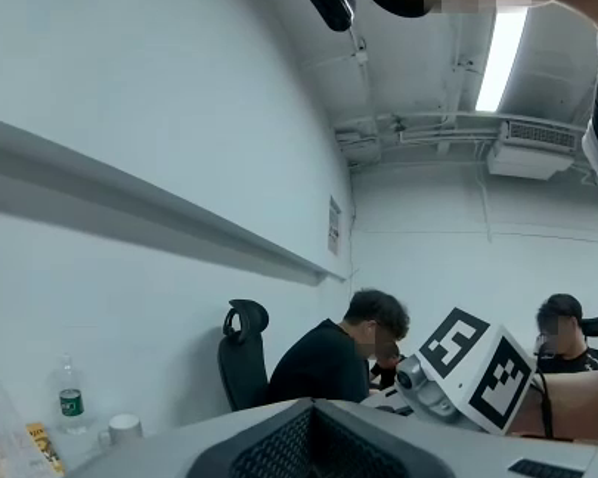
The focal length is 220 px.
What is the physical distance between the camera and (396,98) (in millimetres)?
1994

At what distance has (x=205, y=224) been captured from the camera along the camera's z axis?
964 millimetres

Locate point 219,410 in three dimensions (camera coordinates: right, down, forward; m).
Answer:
(-0.416, 0.829, 0.866)

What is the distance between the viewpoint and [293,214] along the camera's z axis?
1414mm

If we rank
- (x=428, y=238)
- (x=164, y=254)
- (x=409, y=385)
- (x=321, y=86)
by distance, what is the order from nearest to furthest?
(x=409, y=385), (x=164, y=254), (x=321, y=86), (x=428, y=238)

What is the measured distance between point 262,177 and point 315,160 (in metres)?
0.80

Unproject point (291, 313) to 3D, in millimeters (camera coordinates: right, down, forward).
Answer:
(-59, 551, 1598)

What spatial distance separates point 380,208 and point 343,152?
787 mm

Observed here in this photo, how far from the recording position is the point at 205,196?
80.0 cm

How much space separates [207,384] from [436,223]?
2.65 m

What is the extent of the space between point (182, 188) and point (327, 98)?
1.84 metres

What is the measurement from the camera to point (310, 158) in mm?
1729

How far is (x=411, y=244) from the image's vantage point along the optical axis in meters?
2.40

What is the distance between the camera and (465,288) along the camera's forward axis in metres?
2.04

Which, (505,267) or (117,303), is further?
(505,267)

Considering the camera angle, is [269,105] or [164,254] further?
[269,105]

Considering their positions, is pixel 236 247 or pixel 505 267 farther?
pixel 505 267

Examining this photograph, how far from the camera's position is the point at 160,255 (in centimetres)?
75.8

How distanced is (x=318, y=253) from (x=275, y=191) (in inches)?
26.95

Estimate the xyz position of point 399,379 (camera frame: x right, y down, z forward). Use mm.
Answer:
(89, 120, 159)

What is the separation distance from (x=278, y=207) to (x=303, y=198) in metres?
0.36

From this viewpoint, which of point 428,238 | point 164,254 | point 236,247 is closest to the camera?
point 164,254

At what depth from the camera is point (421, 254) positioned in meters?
2.33
